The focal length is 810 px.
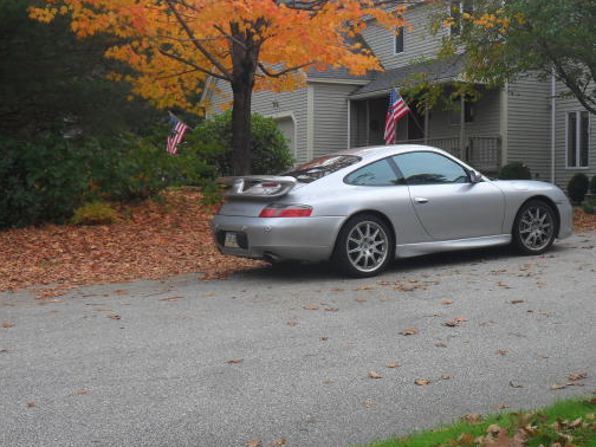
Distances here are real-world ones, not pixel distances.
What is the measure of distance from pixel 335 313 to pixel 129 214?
873cm

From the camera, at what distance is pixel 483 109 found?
85.7ft

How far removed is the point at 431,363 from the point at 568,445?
7.54ft

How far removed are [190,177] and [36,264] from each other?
6002mm

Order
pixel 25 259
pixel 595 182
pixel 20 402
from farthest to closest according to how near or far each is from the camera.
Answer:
pixel 595 182 > pixel 25 259 > pixel 20 402

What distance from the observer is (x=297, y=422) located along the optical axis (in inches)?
183

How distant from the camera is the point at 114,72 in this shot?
16.7 meters

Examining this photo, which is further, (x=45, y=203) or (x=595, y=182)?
(x=595, y=182)

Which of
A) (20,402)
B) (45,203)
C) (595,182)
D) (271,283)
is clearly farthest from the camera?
(595,182)

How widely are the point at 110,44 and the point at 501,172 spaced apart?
12.5m

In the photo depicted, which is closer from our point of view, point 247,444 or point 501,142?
point 247,444

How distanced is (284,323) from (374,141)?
74.7 ft

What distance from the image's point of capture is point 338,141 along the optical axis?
28305mm

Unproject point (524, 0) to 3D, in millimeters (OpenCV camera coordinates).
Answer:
(4506, -4436, 16050)

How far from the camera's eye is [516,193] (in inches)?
420

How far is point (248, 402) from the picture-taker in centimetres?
506

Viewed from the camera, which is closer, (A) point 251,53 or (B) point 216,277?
(B) point 216,277

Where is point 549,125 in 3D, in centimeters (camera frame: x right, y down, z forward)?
(806, -313, 2583)

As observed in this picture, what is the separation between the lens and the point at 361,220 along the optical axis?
956 cm

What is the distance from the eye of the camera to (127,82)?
17875 millimetres

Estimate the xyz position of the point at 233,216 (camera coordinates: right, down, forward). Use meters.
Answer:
(-0.77, -0.08, 9.76)

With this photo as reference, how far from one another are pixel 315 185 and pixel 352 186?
0.47 m

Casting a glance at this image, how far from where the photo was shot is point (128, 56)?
15053mm
